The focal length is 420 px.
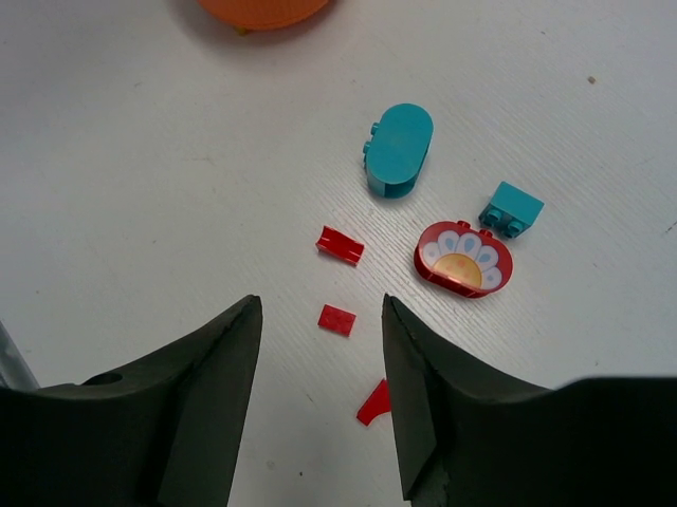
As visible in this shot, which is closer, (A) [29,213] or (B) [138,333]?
(B) [138,333]

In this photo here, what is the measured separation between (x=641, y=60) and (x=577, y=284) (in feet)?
0.62

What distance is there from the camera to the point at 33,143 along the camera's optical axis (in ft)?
1.17

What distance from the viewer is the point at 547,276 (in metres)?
0.30

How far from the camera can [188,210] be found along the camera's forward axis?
1.084 ft

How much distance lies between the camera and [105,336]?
316 millimetres

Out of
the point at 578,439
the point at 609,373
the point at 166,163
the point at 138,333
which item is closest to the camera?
the point at 578,439

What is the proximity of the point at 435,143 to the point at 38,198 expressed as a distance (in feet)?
1.09

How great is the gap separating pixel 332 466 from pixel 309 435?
26 millimetres

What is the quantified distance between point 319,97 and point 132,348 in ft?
0.81

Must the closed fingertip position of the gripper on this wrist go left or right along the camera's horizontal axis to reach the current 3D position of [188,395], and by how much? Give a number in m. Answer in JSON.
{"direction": "left", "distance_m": 0.023}

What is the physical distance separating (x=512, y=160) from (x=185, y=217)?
0.26m

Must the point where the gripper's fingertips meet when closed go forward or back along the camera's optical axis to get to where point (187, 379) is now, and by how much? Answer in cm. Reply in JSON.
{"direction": "back", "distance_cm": 7.0}

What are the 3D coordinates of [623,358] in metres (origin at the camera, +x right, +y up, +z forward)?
(0.195, -0.068, 0.280)

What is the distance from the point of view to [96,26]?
37.5cm

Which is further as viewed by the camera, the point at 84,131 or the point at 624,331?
the point at 84,131

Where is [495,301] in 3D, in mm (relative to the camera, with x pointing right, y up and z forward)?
(112, -30, 295)

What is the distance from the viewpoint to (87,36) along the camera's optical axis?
374mm

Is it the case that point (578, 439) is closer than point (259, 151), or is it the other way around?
point (578, 439)

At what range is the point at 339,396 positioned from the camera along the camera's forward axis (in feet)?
0.96

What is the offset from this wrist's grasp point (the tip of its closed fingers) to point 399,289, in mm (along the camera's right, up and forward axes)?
(50, -5, 154)

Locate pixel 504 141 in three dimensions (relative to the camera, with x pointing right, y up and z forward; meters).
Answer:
(0.128, 0.092, 0.319)

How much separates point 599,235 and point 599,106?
104 mm

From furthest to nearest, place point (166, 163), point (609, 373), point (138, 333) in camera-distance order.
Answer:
1. point (166, 163)
2. point (138, 333)
3. point (609, 373)

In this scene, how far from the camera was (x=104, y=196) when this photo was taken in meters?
0.34

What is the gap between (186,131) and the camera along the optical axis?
0.34m

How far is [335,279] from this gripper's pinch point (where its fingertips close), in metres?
0.16
